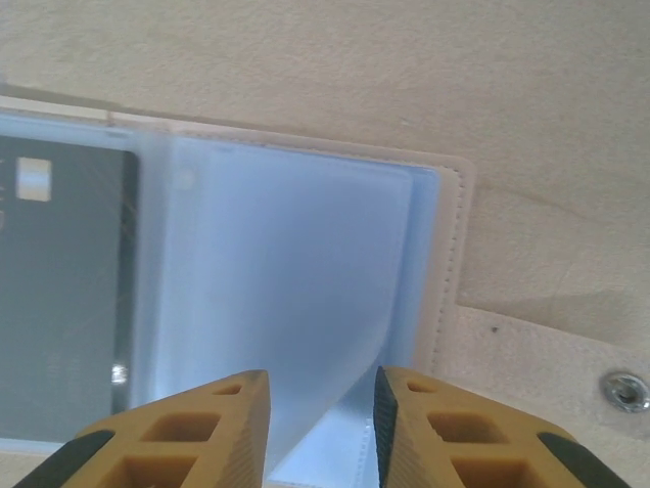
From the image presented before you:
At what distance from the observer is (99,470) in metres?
0.055

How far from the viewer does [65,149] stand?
4.39 inches

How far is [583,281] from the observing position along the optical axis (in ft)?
0.387

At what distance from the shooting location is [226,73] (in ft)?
0.364

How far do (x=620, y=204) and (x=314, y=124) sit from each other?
91 millimetres

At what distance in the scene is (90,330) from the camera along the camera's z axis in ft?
0.382

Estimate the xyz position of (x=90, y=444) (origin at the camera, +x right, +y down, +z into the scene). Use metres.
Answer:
(-0.036, 0.030, 0.060)

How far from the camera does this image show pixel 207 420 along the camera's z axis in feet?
0.234

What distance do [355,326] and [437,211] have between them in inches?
1.58

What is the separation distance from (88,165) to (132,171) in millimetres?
13

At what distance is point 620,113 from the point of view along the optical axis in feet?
0.368

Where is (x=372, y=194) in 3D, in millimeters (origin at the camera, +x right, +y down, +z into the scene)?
(13, -14, 111)

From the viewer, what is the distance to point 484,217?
0.116m

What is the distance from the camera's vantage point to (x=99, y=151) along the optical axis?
111 millimetres

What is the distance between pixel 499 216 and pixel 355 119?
0.050 meters

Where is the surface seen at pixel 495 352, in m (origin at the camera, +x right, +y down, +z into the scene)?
(0.050, 0.032, 0.118)

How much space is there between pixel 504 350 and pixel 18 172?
5.83 inches

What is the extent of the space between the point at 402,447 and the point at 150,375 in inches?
3.18
